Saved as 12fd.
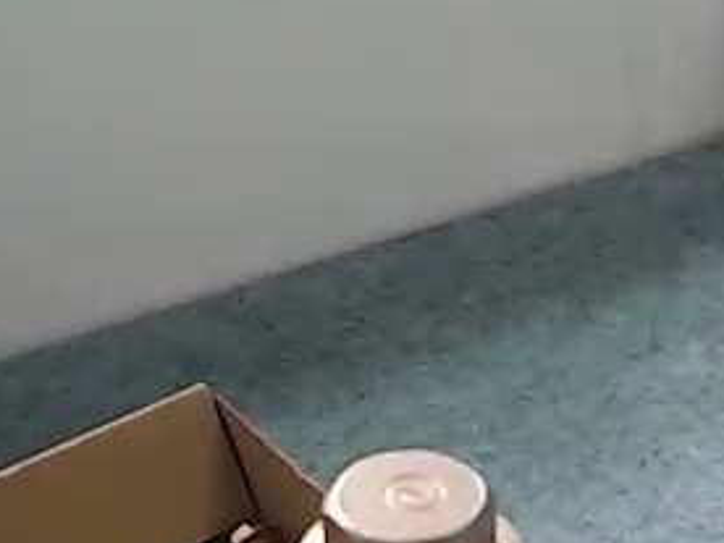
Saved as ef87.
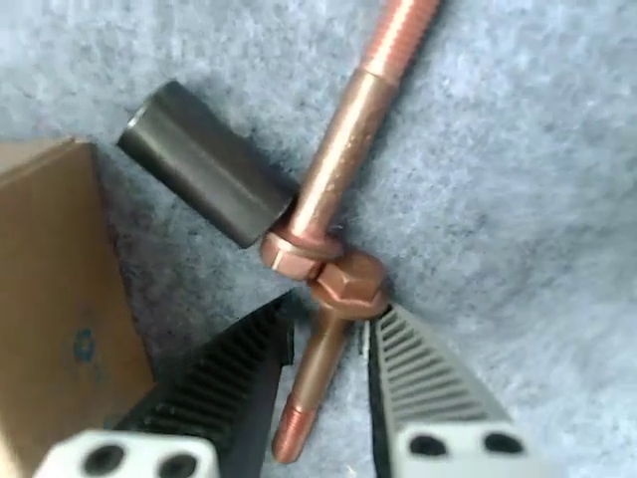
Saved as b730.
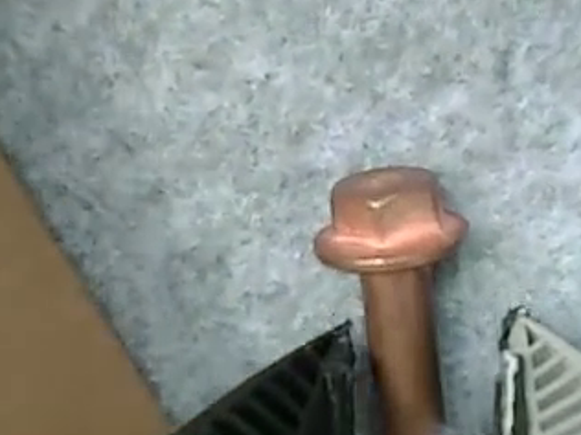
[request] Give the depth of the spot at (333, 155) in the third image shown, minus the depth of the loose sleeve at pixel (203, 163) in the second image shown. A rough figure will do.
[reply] 21 mm.
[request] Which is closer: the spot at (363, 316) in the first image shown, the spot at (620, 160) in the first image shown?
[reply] The spot at (363, 316) in the first image shown.
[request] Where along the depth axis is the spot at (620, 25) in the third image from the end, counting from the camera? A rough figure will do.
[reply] Around 610 mm.
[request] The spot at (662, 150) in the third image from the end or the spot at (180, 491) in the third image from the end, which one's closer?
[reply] The spot at (180, 491) in the third image from the end.
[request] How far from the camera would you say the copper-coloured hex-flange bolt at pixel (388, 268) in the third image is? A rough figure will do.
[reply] Around 105 mm.
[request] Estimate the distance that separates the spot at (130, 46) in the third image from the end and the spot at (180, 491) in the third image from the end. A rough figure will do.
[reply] Around 194 mm.
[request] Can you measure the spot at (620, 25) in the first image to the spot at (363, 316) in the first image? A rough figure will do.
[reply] Around 209 mm.
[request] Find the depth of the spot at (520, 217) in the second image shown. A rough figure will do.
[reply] Around 111 mm.
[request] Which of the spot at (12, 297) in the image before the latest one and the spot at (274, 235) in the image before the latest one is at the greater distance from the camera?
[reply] The spot at (274, 235) in the image before the latest one.
